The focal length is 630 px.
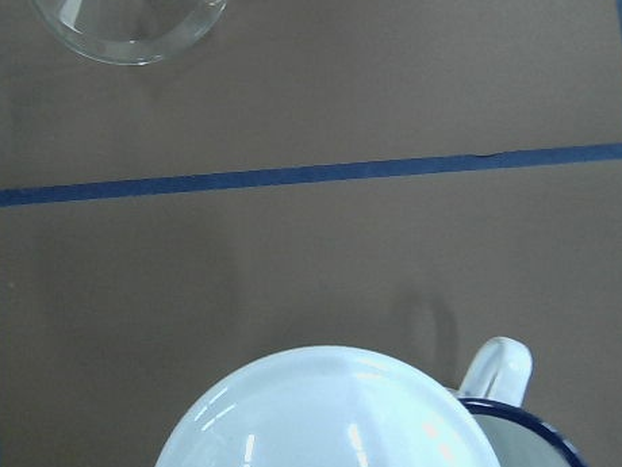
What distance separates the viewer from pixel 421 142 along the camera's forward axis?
0.378 m

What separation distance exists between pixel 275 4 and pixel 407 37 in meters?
0.083

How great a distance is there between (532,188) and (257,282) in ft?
0.563

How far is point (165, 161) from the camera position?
1.232ft

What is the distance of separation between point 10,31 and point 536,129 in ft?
1.069

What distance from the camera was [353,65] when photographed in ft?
1.255

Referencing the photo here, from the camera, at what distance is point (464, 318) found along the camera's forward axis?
0.368m

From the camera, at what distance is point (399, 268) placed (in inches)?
14.60

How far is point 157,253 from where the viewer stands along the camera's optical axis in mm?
370

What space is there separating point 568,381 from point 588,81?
17.8cm

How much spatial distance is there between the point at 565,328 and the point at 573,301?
1.7 centimetres

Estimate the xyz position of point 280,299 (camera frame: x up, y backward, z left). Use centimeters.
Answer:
(-3.9, -36.8, 1.8)

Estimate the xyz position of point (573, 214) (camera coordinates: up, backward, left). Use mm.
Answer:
(11, -375, -155)

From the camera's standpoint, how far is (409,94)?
38.1 cm

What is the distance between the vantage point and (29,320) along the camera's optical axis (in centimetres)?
36.5

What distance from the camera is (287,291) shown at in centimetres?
36.9

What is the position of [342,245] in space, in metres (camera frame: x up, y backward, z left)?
(-0.007, -0.372, -0.019)

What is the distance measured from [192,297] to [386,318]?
0.114m
